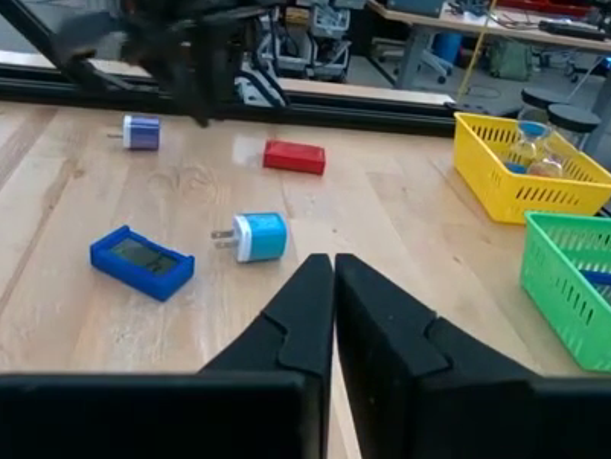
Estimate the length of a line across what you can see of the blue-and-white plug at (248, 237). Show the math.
Real span ~ 5.0 cm
Endpoints: (217, 239), (285, 235)
Span in pixels = sqrt((285 - 217)**2 + (239 - 235)**2) = 68 px
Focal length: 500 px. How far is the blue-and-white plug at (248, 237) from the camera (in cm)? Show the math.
Depth = focal length * real span / span in pixels = 500 * 5.0 / 68 = 36.8 cm
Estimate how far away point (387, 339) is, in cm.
6.7
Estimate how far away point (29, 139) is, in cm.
47.7
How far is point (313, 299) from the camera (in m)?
0.081
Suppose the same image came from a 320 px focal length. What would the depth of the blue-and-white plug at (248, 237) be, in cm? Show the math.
Depth = focal length * real span / span in pixels = 320 * 5.0 / 68 = 23.5 cm
